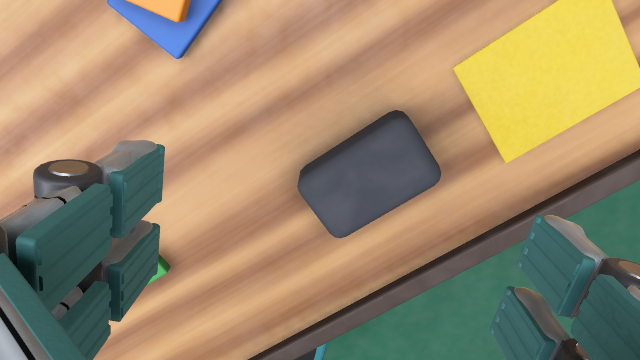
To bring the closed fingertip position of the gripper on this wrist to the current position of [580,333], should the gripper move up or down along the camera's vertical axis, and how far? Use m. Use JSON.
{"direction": "down", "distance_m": 0.018}

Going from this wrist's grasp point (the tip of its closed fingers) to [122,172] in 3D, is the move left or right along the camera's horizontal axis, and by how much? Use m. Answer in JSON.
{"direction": "left", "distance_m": 0.057}

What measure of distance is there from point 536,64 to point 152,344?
0.56m

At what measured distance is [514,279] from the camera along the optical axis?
55.19 inches

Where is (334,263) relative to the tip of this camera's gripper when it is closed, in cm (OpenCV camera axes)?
(1.1, 7.7, 36.8)

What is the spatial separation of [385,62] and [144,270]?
1.140 ft

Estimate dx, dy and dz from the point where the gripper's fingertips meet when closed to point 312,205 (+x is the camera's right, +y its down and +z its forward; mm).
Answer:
(-14, 4, 284)

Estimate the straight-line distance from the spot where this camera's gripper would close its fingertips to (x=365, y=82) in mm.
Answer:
316

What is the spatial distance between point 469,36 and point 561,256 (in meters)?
0.34

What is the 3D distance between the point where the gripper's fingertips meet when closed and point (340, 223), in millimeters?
289

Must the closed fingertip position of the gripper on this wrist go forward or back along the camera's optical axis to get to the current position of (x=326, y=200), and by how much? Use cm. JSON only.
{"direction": "forward", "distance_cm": 27.9}

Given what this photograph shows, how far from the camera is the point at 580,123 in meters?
0.45

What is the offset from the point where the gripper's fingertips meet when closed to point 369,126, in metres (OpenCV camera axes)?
(0.043, -0.075, 0.286)

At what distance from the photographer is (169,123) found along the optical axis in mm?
459

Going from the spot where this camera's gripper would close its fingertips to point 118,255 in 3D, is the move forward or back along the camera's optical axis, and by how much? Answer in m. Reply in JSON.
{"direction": "back", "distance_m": 0.023}

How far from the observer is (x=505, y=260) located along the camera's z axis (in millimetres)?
1377

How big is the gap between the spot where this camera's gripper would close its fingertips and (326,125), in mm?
317

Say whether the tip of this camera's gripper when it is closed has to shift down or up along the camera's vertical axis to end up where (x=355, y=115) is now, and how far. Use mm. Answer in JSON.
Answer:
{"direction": "up", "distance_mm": 88}

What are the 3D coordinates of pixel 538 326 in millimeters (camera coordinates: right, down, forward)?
(66, 44, 132)

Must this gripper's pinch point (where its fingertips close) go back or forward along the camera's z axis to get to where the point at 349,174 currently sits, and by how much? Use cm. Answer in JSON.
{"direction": "forward", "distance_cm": 26.8}
